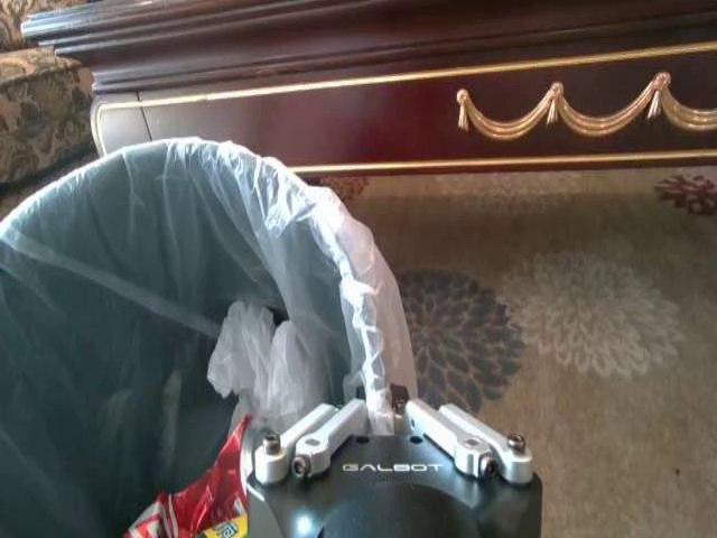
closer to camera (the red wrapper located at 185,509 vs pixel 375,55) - The red wrapper located at 185,509
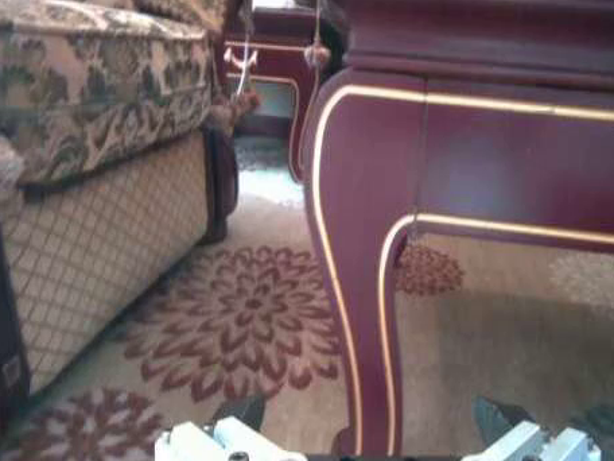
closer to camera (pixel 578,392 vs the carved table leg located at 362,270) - The carved table leg located at 362,270
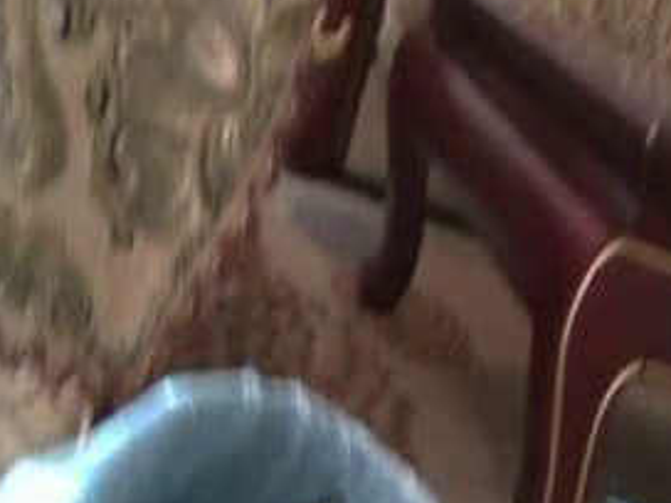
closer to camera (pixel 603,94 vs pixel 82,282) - Pixel 82,282
